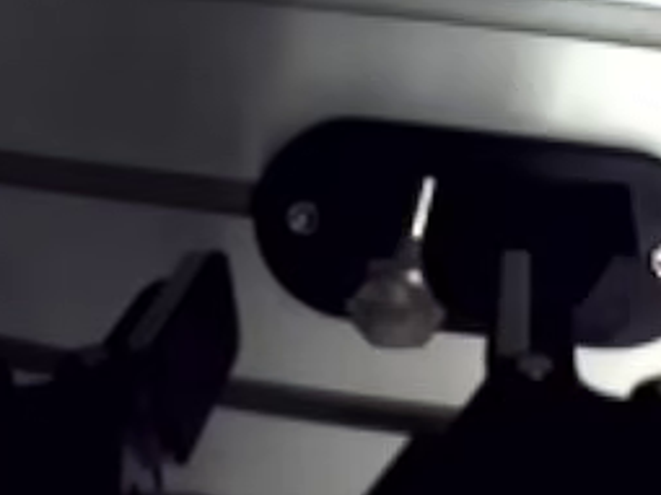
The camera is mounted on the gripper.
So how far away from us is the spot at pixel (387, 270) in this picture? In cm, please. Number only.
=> 17.9
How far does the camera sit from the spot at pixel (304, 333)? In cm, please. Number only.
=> 24.0
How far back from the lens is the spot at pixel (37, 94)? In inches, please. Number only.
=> 9.4
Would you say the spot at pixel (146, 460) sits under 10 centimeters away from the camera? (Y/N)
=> N
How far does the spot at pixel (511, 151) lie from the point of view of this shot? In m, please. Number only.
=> 0.216
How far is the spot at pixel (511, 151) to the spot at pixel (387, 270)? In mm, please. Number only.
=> 54
